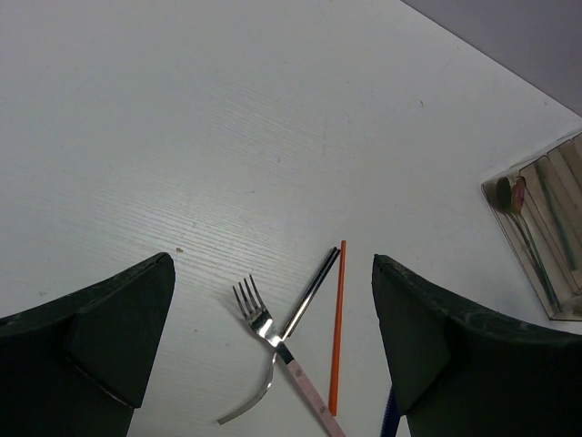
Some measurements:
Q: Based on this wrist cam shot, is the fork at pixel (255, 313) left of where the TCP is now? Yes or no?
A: yes
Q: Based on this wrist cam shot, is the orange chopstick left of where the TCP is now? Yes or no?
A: no
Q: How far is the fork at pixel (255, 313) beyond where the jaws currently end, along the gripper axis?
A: 7.3 cm
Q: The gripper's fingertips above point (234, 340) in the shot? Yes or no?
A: yes
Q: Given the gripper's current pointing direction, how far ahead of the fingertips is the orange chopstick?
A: 2.2 cm
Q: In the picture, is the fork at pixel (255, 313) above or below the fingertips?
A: below
